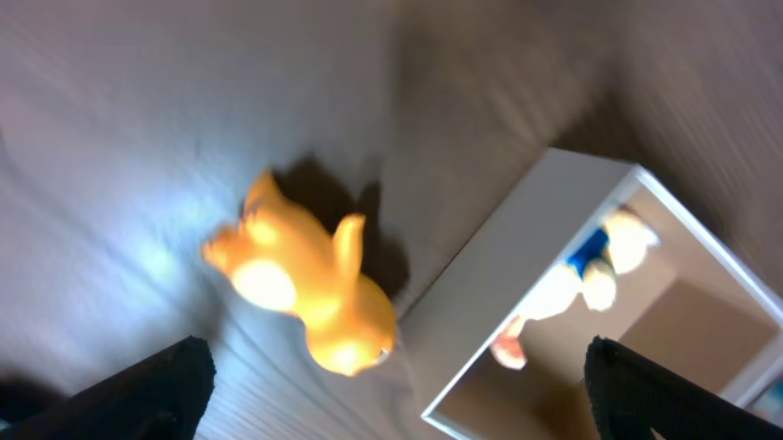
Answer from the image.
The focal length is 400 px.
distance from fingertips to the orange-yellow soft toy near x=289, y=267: 14.8 cm
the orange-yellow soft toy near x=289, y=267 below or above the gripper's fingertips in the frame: above
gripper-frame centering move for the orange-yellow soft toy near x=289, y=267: 6.1 cm left / 5.3 cm down
